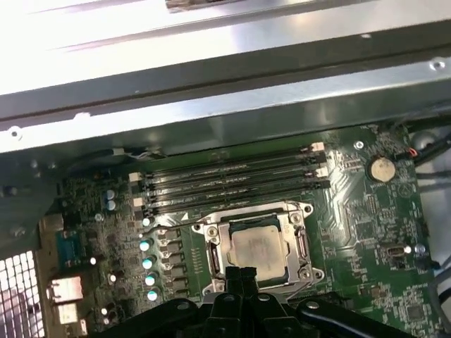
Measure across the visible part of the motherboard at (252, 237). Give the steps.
Actual size ≈ 30.3 cm
Endpoints: (57, 248), (426, 229)
Apparent size = √((426 - 57)² + (248 - 229)²) = 369 px
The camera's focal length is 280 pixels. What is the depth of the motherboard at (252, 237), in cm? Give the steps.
Distance from the camera = focal length × actual size / apparent size = 280 × 30.3 / 369 = 23.0 cm
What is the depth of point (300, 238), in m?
0.228
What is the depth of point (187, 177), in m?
0.236
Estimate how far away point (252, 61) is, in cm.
8.8
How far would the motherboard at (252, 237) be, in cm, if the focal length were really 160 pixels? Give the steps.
Distance from the camera = focal length × actual size / apparent size = 160 × 30.3 / 369 = 13.1 cm
